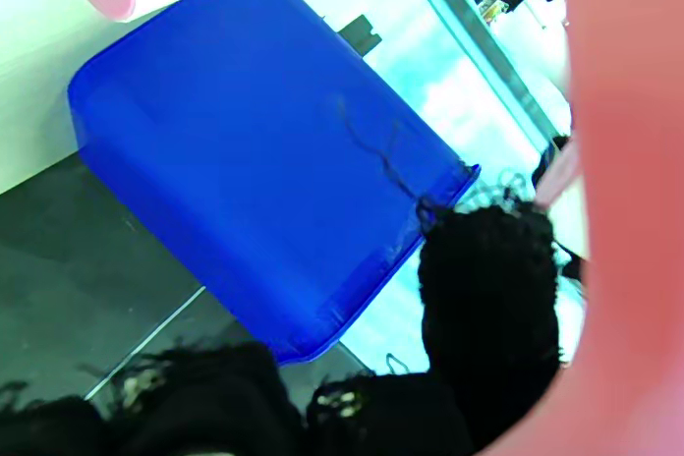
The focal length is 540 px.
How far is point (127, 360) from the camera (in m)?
0.47
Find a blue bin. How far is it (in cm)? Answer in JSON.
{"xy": [231, 105], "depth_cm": 38.8}
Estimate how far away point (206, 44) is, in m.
0.39
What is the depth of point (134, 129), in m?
0.36
